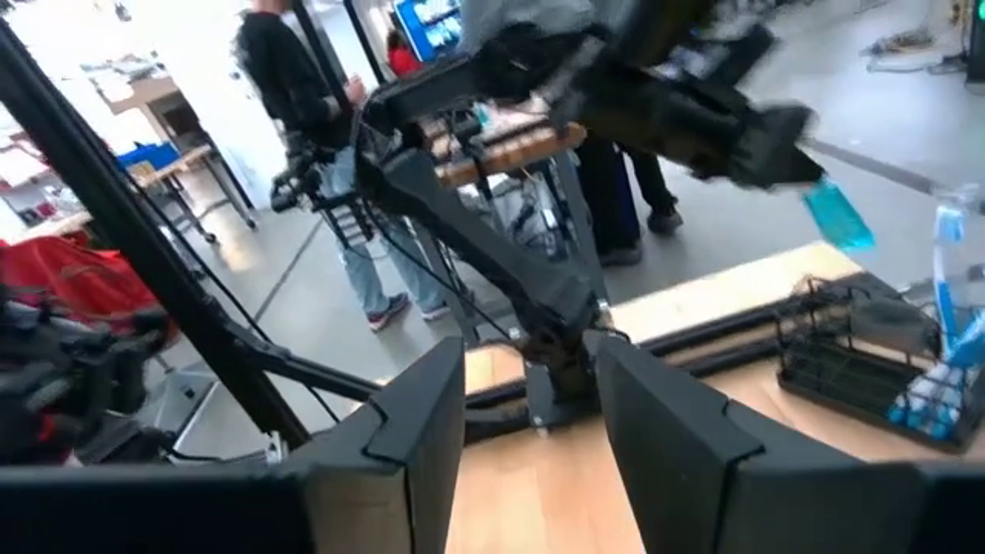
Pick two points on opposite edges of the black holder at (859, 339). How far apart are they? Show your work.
Actual span ≈ 11.9 cm
Opposite edges: (858, 417), (904, 300)
Span in pixels = √((904 - 858)² + (417 - 300)²) = 126 px
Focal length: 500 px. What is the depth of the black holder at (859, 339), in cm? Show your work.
Depth = focal length × actual span / span in pixels = 500 × 11.9 / 126 = 47.2 cm
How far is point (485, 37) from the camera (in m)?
0.394
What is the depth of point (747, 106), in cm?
36.2
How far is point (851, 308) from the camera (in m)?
0.508
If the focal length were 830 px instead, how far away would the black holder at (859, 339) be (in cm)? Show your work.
Depth = focal length × actual span / span in pixels = 830 × 11.9 / 126 = 78.4 cm
